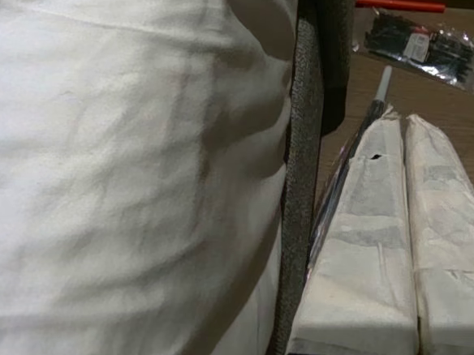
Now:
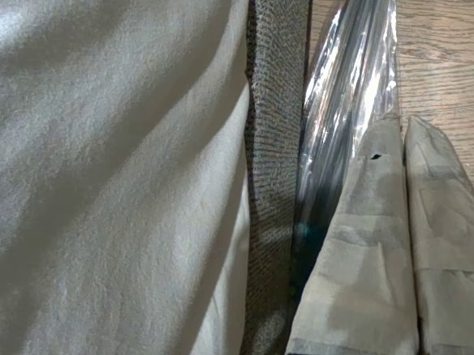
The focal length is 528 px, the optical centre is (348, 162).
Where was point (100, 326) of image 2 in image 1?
[223, 208]
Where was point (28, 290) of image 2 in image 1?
[209, 155]
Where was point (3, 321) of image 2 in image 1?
[203, 158]
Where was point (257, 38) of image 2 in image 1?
[291, 142]
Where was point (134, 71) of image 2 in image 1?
[249, 97]
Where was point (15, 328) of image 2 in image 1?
[205, 165]
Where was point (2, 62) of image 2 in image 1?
[221, 54]
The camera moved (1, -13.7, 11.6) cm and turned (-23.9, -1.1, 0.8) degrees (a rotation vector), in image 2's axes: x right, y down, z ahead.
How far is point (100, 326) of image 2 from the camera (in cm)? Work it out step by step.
In image 1: (223, 208)
Lens distortion: small
Corrected for the turn = (223, 208) rotated by (23.9, 1.1, -0.8) degrees = (227, -17)
Parallax in y = -17 - 326 = -343 px
Pixels from centre = -17 - 162 = -179 px
Depth = (focal length * move down - pixels from centre * move ahead) / parallax = (528 * (-13.7) - (-179) * 11.6) / (-343) = (-7233.6 - (-2076.4)) / (-343) = -5157.2 / (-343) = 15.0 cm
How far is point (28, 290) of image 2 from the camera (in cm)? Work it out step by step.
In image 1: (209, 155)
Lens distortion: small
Corrected for the turn = (209, 155) rotated by (23.9, 1.1, -0.8) degrees = (205, -78)
Parallax in y = -78 - 290 = -368 px
Pixels from centre = -78 - 162 = -240 px
Depth = (focal length * move down - pixels from centre * move ahead) / parallax = (528 * (-13.7) - (-240) * 11.6) / (-368) = (-7233.6 - (-2784)) / (-368) = -4449.6 / (-368) = 12.1 cm
